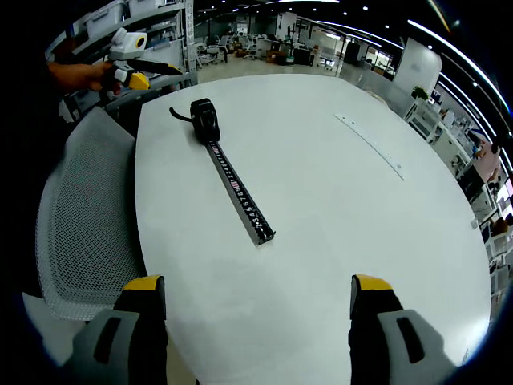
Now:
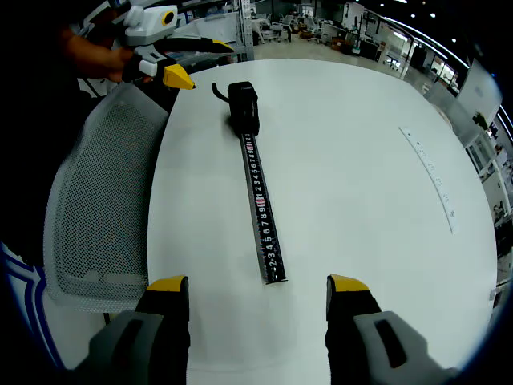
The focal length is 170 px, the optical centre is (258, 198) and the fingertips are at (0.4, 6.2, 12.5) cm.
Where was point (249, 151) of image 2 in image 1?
[216, 153]
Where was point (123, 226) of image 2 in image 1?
[113, 237]
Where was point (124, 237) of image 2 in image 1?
[116, 246]
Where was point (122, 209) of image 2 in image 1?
[109, 222]
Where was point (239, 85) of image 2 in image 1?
[200, 102]
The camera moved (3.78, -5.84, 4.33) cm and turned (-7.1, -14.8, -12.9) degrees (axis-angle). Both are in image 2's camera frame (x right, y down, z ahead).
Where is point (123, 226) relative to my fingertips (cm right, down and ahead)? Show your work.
Match in image 1: (113, 237)
Lens distortion: too large to triangulate
Estimated depth ≈ 21.2 cm
Right of the camera ≈ -22.3 cm
Down from the camera ≈ 4.6 cm
Offset = (right, down, depth) - fingertips = (-22.3, 4.6, 21.2) - (0.4, 6.2, 12.5) = (-22.7, -1.6, 8.7) cm
Would the fingertips close on that exact spot? no
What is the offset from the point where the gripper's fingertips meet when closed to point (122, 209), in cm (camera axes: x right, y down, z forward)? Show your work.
Match in image 1: (109, 222)
Lens distortion: too large to triangulate
Estimated depth ≈ 21.9 cm
Right of the camera ≈ -23.2 cm
Down from the camera ≈ 1.9 cm
Offset = (right, down, depth) - fingertips = (-23.2, 1.9, 21.9) - (0.4, 6.2, 12.5) = (-23.6, -4.3, 9.4) cm
Would the fingertips close on that exact spot? no
